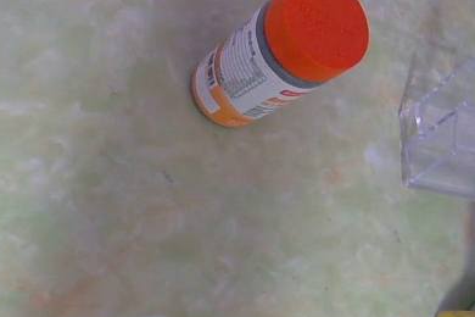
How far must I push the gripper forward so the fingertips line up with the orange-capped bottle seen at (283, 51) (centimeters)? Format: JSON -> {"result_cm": 15.9}
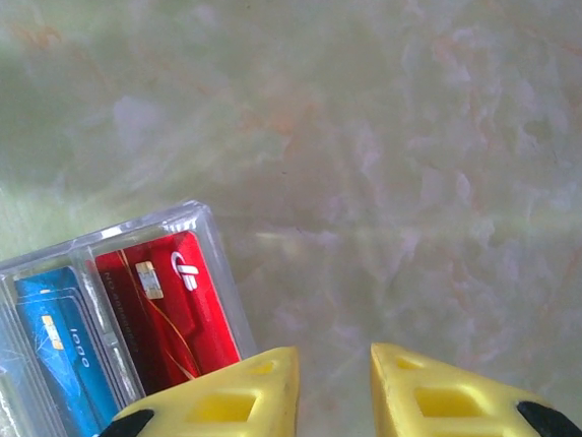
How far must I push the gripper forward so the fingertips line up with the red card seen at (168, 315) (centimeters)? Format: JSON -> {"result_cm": 1.0}
